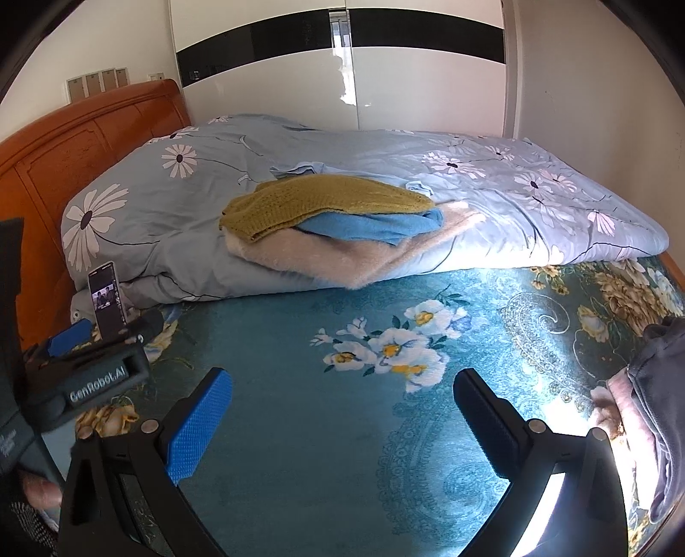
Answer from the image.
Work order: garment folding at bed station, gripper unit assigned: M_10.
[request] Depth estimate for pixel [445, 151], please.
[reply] approximately 32.8 inches
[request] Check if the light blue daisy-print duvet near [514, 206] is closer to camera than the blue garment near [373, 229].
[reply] no
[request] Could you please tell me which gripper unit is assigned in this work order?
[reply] The assigned gripper unit is M_10.
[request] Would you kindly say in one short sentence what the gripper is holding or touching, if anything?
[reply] The gripper's jaws are open and not holding anything.
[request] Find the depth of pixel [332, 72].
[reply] approximately 38.9 inches
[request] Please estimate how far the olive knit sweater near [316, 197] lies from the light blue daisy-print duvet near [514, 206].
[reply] approximately 17.2 inches
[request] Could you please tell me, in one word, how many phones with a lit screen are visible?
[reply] One
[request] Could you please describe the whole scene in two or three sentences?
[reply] The photo shows a bed with a wooden headboard, a floral teal sheet and a bunched-up bluish-grey duvet printed with daisies. Several folded garments are stacked in the middle, and more dark and pink fabric lies at the right. Behind the bed is a glossy white surface with a black band, and gripper parts are visible in the foreground.
